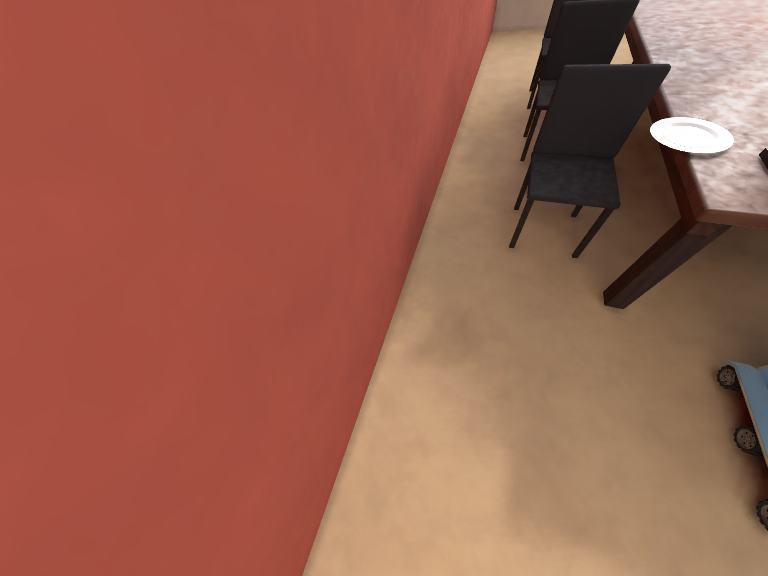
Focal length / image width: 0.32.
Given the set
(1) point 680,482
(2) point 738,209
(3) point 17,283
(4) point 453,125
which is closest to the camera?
(3) point 17,283

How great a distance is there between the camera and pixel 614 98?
147.0 cm

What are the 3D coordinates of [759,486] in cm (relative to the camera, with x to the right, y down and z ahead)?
(164.2, 86.8, 118.4)

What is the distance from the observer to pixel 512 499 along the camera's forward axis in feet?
4.126

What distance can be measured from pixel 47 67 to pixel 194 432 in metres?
0.520

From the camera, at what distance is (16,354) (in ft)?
0.871

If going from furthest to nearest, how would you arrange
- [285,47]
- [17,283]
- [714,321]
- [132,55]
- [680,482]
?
[714,321] → [680,482] → [285,47] → [132,55] → [17,283]

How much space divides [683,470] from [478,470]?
0.915 m

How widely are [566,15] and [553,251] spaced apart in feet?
5.766

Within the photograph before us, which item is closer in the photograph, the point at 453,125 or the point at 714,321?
the point at 714,321

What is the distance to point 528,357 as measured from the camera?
159.3cm

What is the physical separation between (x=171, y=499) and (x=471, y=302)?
1686 mm

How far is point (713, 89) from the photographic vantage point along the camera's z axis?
4.670ft

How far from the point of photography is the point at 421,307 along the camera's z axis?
1.854m

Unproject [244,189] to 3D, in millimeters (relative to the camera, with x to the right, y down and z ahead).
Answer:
(-246, -174, 479)

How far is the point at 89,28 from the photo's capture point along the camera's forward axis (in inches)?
10.47

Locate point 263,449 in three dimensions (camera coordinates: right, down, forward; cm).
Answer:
(-31.4, 42.1, 70.6)

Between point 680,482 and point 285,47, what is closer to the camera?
point 285,47

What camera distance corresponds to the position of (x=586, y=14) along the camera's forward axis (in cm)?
197.3

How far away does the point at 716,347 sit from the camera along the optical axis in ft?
4.932

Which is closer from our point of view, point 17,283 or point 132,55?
point 17,283

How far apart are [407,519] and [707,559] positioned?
1203 millimetres

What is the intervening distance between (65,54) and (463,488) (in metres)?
1.719
